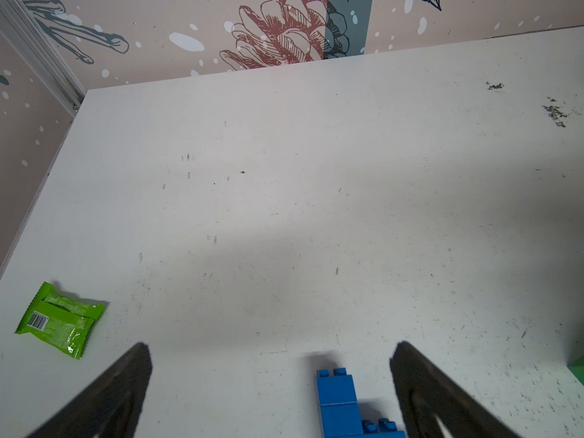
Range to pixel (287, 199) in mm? 347
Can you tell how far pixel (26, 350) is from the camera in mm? 249
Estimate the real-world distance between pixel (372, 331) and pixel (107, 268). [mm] 326
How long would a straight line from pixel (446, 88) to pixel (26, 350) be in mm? 702
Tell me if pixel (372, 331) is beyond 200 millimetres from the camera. yes
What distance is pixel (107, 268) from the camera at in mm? 295
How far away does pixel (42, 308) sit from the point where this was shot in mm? 254
